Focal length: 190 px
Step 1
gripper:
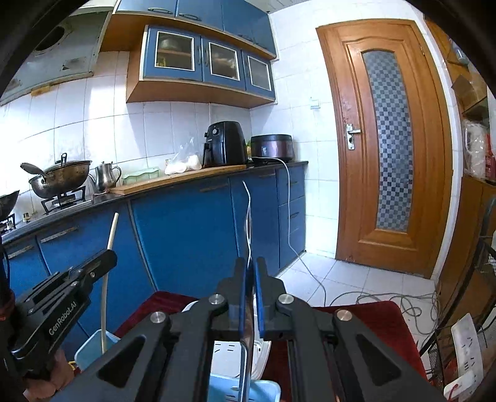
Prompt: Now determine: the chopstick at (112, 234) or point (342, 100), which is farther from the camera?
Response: point (342, 100)

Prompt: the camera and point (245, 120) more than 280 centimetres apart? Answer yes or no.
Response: no

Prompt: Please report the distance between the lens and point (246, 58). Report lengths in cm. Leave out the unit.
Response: 106.2

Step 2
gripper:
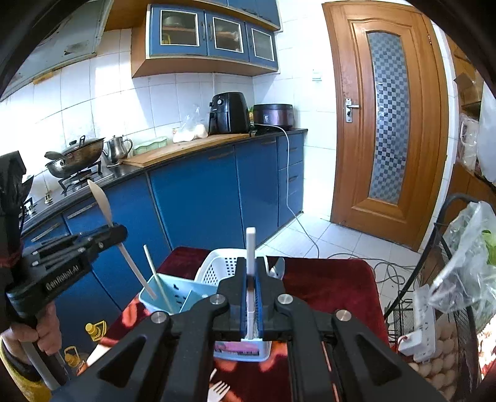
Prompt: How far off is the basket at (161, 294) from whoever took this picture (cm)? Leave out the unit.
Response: 27.6

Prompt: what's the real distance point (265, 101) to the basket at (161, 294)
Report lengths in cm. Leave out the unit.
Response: 172.8

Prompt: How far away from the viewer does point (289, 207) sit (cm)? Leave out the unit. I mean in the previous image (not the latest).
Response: 130.9

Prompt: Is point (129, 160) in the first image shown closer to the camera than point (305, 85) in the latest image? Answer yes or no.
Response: yes

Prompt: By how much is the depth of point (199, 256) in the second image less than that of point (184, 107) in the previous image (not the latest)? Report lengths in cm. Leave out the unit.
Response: 61.2

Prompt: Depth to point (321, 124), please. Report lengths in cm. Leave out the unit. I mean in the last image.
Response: 129.1

